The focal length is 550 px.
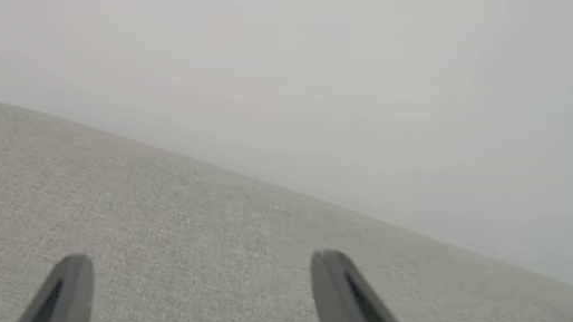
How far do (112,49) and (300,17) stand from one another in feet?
0.68

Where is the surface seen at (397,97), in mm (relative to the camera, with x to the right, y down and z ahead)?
(118, -68, 624)

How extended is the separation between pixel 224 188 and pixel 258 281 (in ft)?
0.39

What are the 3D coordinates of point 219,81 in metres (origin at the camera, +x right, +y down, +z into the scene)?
(-0.075, -0.088, 0.610)

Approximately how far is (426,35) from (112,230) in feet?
1.32

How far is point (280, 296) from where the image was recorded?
0.32 meters

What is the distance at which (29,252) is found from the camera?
28.7 cm

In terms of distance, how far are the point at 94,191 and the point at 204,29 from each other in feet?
0.91

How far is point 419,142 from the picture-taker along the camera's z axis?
645 millimetres

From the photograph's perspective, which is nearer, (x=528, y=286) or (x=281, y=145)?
(x=528, y=286)

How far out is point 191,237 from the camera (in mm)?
349

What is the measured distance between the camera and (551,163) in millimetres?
660

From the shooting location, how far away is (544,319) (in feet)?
1.37

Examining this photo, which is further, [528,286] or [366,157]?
[366,157]

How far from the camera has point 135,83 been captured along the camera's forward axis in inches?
23.97

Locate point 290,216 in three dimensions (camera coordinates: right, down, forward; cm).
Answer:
(0.2, 4.3, 42.7)

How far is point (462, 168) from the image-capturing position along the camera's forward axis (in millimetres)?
659

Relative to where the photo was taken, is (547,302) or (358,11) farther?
(358,11)

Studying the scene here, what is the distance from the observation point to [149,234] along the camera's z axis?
0.34m

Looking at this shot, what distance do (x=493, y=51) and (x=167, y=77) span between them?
0.34 m

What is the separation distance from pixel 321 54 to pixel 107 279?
38.4 centimetres
